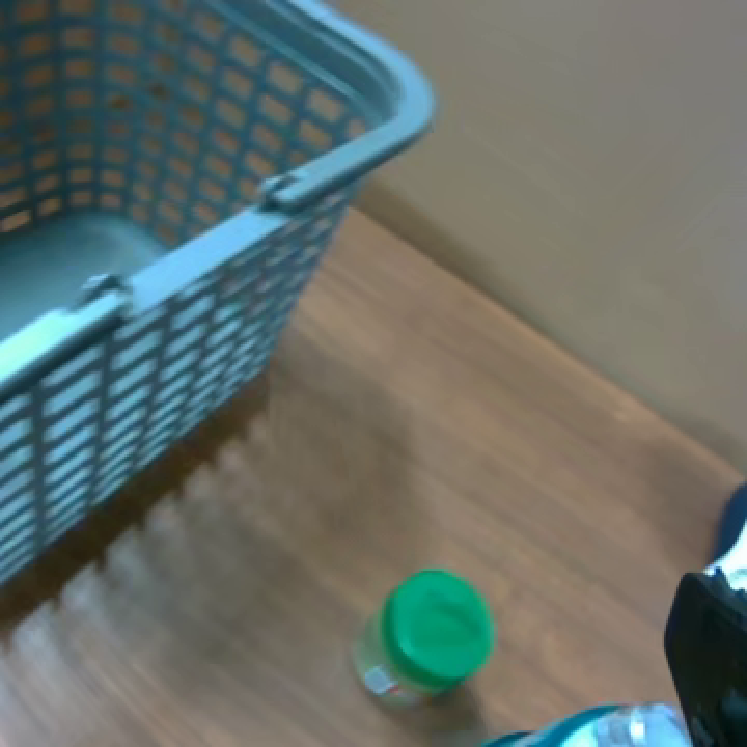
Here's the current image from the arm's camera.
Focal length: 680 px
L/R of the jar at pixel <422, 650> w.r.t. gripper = Right.
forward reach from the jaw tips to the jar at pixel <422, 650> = 21.0cm.
